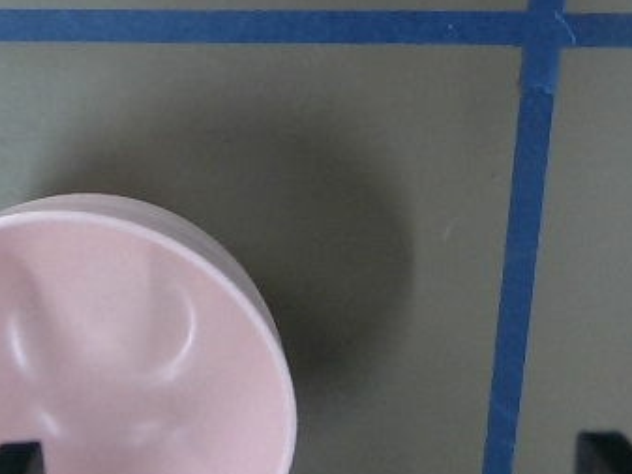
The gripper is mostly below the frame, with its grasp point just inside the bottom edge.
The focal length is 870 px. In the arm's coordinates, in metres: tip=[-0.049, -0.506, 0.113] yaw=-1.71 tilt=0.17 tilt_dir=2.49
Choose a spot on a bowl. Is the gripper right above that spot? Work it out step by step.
Bowl: at (83, 325)
Spot straight below the gripper: (311, 237)
Offset right in the image ≈ -0.075 m
Offset up in the image ≈ -0.032 m
Image right, in the arm's axes = (cos(yaw), sin(yaw)) = (cos(-1.71), sin(-1.71)) = (-0.139, -0.990)
Image up, in the arm's axes = (-sin(yaw), cos(yaw)) = (0.990, -0.139)
Move = offset right × image right + offset up × image up = -0.075 × (-0.139, -0.990) + (-0.032) × (0.990, -0.139) = (-0.021, 0.079) m
Goal = tip + move = (-0.049, -0.506) + (-0.021, 0.079) = (-0.070, -0.427) m
Length of the move = √((-0.021)² + 0.079²) = 0.082 m
Lined up (within 0.02 m)? 0.082 ≥ 0.02, so no
